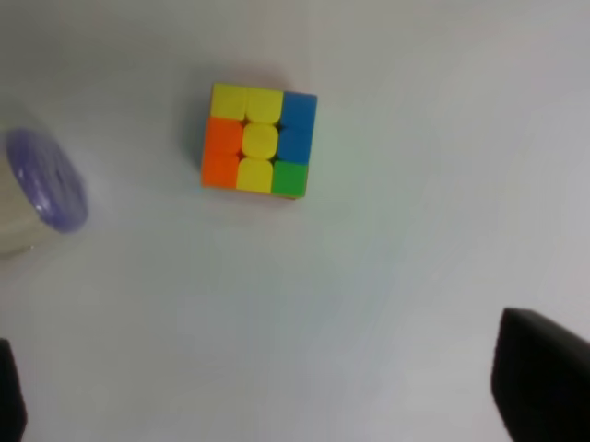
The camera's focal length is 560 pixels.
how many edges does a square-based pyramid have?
8 edges
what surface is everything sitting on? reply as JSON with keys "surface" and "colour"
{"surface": "plain, smooth flat surface", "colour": "light grey"}
Which is nearer to the camera, would you say: point x=135, y=399 or point x=220, y=84?
point x=220, y=84
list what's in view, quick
A multicoloured puzzle cube, a pale rounded object with a purple part at the left edge, and dark gripper tips at the lower corners.
From where this photo was taken, how far away is the cube seen at x=259, y=139 in inches? A rough figure will do.
12 inches
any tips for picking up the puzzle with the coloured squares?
Grip it gently and squarely on two opposite sides so its layers don't twist.
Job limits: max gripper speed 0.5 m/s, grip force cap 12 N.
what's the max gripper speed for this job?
The max gripper speed is 0.5 m/s.
Measure the straight-line distance from point x=220, y=84 to point x=135, y=399. Answer in inches. A rough figure will do.
8 inches
